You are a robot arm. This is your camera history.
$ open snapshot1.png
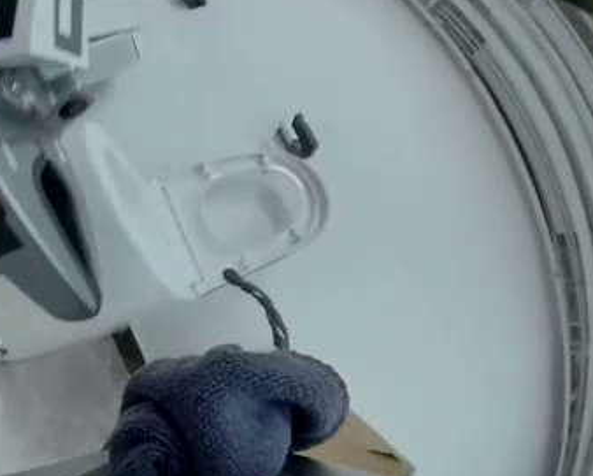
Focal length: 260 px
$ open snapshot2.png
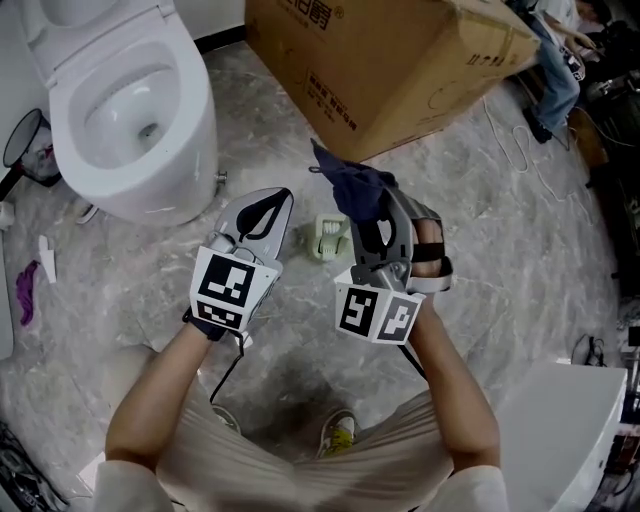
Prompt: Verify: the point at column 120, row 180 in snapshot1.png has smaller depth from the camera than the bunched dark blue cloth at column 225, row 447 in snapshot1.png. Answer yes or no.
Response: No

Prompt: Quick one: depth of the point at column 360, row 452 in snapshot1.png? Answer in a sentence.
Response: Seen from the camera, the point at column 360, row 452 in snapshot1.png lies at a depth of 13.3 inches.

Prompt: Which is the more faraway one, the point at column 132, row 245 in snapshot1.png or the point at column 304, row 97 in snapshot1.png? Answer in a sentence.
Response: Looking at the point at column 132, row 245 in snapshot1.png and the point at column 304, row 97 in snapshot1.png, the one further back is the point at column 304, row 97 in snapshot1.png.

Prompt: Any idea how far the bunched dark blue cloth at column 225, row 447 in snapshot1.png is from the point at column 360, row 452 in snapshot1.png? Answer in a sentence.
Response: A straight line from the bunched dark blue cloth at column 225, row 447 in snapshot1.png to the point at column 360, row 452 in snapshot1.png would be 16.0 inches long.

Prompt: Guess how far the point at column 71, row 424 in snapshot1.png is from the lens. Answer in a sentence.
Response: Seen from the camera, the point at column 71, row 424 in snapshot1.png lies at a depth of 15.2 inches.

